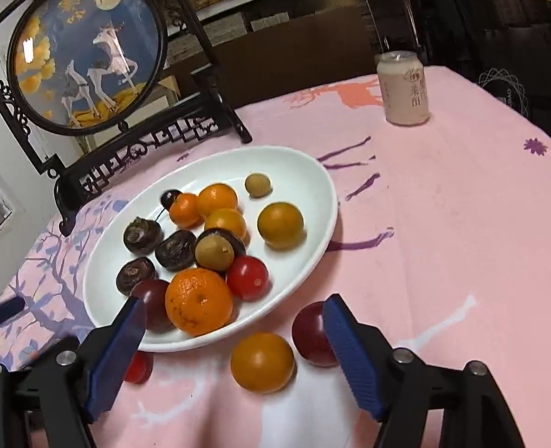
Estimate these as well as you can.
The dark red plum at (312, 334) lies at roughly 6 inches from the camera.
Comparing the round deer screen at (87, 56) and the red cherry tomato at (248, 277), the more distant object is the round deer screen.
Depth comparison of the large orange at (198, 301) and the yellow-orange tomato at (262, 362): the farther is the large orange.
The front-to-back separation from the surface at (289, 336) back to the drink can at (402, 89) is 5 inches.
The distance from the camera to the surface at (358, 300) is 7 inches.
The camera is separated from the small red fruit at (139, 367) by 7 inches.
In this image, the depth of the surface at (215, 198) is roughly 10 inches.
